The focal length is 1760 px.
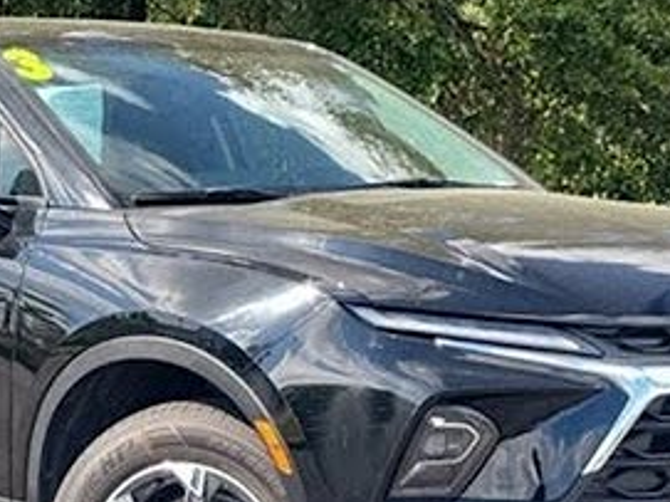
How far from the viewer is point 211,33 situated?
5.52m

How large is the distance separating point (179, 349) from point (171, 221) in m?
0.40

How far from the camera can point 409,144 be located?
5.26 m

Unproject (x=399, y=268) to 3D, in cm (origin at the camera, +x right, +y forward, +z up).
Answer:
(14, 393, -4)

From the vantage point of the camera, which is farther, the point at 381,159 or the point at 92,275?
the point at 381,159

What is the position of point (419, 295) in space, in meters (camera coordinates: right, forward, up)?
(0.18, 3.86, -0.10)

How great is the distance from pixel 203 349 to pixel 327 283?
34 cm

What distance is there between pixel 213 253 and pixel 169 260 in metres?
0.12

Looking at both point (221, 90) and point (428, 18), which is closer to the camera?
point (221, 90)

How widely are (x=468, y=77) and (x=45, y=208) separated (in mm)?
5285

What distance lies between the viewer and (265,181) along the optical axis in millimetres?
4699

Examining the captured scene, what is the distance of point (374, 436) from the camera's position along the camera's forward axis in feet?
12.4

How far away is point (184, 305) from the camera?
4.08m

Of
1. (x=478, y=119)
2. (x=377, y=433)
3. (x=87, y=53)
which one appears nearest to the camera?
(x=377, y=433)

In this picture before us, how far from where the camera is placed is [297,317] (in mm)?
3908

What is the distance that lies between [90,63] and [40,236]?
2.36ft

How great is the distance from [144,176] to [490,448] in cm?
131

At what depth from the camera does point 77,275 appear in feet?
14.0

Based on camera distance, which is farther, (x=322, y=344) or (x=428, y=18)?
(x=428, y=18)

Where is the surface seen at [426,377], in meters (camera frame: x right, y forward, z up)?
(0.19, 3.76, -0.27)

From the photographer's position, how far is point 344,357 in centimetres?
382

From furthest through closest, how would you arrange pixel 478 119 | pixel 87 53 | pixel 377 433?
pixel 478 119, pixel 87 53, pixel 377 433

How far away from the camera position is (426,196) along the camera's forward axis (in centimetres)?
468
